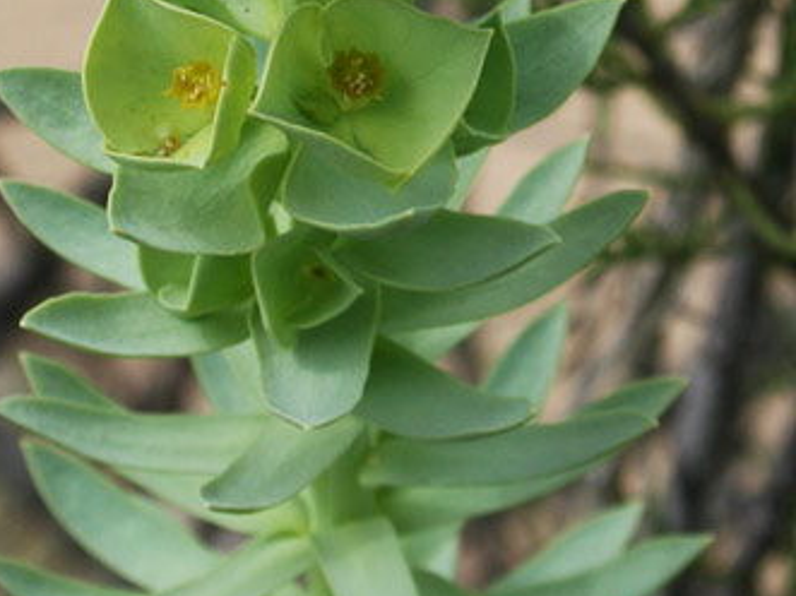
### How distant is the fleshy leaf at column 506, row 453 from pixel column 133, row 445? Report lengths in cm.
2cm.

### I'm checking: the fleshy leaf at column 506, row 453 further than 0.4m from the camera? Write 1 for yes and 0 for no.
0

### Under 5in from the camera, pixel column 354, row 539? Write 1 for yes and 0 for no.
0

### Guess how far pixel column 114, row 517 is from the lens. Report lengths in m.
0.18m.

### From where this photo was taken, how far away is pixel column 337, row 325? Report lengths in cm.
16cm.

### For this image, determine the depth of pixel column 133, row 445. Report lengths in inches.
7in.

